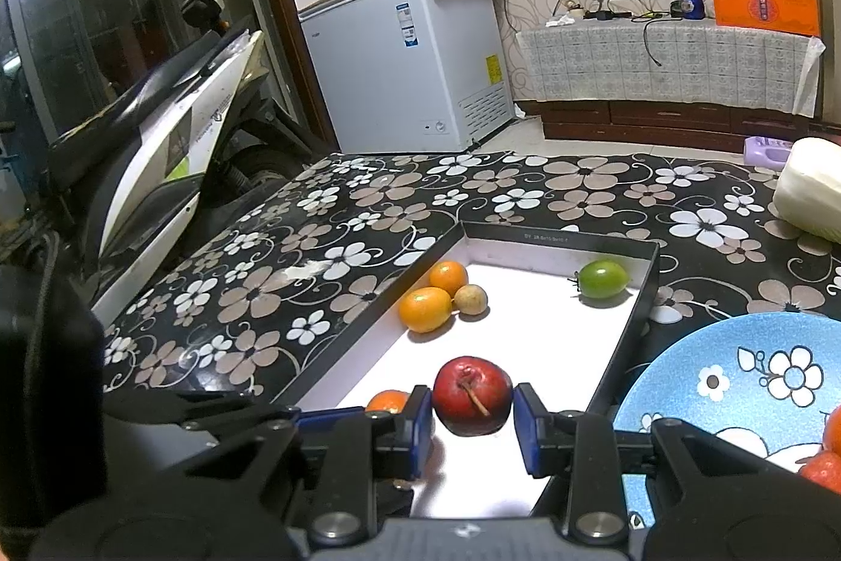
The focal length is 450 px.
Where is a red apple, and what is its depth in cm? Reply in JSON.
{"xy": [470, 390], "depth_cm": 13.3}
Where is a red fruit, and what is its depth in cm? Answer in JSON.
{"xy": [826, 469], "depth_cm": 14.4}
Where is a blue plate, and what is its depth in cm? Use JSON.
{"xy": [759, 382], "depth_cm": 22.3}
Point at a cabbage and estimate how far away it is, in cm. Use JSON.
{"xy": [830, 193], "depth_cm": 28.0}
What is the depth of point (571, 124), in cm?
183.5
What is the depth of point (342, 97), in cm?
208.4
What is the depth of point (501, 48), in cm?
205.1
